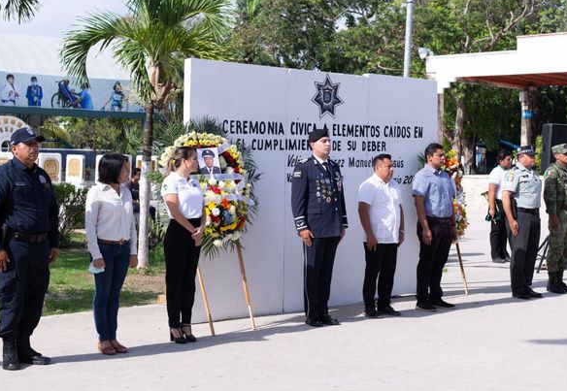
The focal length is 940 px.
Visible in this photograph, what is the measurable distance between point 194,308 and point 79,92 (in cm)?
3073

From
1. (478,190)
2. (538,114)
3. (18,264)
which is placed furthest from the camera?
(538,114)

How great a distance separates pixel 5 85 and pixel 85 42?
2527cm

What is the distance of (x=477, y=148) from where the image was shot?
64865 mm

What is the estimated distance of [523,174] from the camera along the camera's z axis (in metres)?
11.6

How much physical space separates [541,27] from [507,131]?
27.1 feet

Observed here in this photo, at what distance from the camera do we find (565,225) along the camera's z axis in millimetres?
12033

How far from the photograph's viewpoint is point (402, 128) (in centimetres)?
1213

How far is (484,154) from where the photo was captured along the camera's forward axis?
63797 millimetres

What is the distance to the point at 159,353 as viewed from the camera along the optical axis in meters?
8.21

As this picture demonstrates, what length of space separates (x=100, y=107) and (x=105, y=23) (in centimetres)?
2634

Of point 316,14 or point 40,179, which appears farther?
point 316,14

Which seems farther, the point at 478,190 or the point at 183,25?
the point at 478,190

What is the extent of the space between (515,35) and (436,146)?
36.5m

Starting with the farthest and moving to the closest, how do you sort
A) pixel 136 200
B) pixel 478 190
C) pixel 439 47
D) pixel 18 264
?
pixel 439 47 > pixel 478 190 > pixel 136 200 > pixel 18 264

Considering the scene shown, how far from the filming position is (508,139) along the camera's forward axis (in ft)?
174

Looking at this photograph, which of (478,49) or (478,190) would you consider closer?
(478,190)

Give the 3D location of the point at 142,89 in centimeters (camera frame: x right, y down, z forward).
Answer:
(-212, -159, 1412)

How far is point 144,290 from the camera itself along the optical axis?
41.1 ft

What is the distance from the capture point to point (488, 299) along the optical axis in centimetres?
1182

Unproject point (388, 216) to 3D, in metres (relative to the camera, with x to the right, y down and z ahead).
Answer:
(1.16, 0.24, 10.30)

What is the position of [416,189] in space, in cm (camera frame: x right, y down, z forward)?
(159, -7, 1112)

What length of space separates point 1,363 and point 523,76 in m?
24.8
